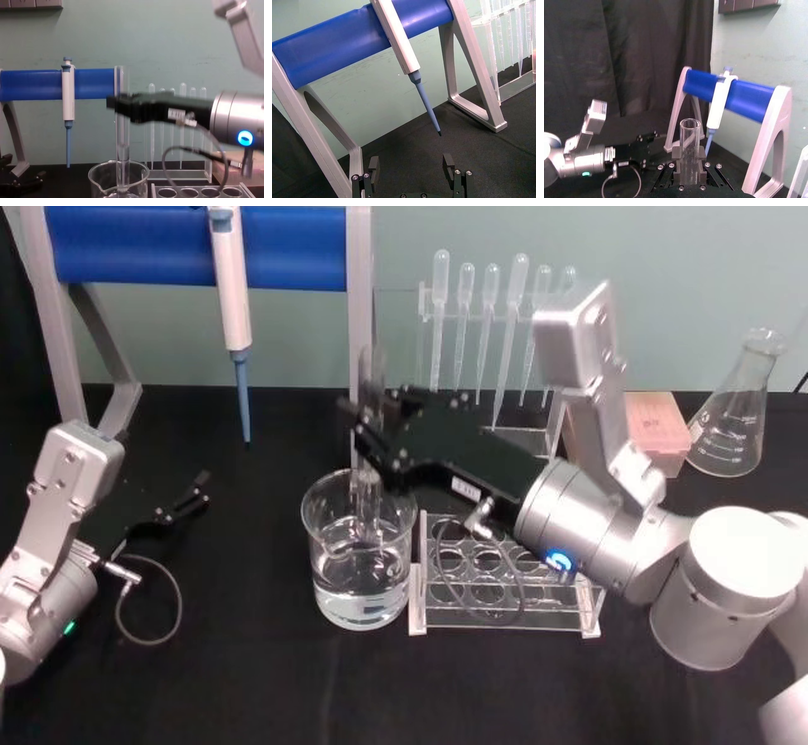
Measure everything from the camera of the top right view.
Tell me how far into the scene the spot at pixel (707,10) sits, measured from the camera. In inches, please. Tell me briefly.
Answer: Close to 30.5 inches.
Depth reading at the test tube at (689,138)? In inches, please. Tell me briefly.
Answer: I'd estimate 5.3 inches.
What distance is there between the test tube at (689,138) and the spot at pixel (732,46)? In inches, please. Tell me briefly.
Answer: The distance is about 30.0 inches.
Please determine how far apart the spot at pixel (801,67) and the spot at pixel (707,10) are. In inches, please. Tell me briefly.
Answer: Approximately 18.7 inches.
Which of these is closer to the viewer: the spot at pixel (801,67) or the spot at pixel (708,35)? Tell me briefly.
Answer: The spot at pixel (801,67) sits closer.
